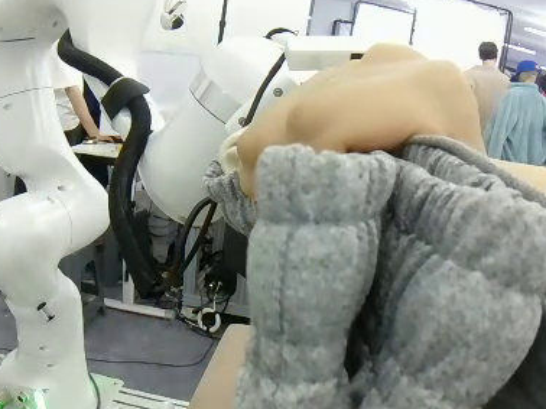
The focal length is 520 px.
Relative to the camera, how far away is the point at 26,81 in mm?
658

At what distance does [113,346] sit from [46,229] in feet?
5.941

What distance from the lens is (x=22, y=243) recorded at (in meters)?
0.635

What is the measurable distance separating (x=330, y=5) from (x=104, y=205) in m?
7.192

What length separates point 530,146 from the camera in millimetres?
3591

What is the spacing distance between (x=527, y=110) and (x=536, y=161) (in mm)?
397

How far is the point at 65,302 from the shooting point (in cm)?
72.0

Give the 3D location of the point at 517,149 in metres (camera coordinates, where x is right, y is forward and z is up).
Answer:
(1.811, 3.602, 0.450)

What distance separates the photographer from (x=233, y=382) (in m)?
0.743

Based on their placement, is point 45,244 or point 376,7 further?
point 376,7

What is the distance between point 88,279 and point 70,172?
6.979 ft

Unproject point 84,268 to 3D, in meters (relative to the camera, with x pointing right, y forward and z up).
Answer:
(-1.026, 2.701, -0.324)

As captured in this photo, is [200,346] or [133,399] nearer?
[133,399]

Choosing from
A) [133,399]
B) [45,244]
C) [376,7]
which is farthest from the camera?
[376,7]

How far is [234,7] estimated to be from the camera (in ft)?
12.282

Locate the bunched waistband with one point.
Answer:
[376, 390]

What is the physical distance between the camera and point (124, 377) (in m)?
2.097

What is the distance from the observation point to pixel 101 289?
8.554 ft
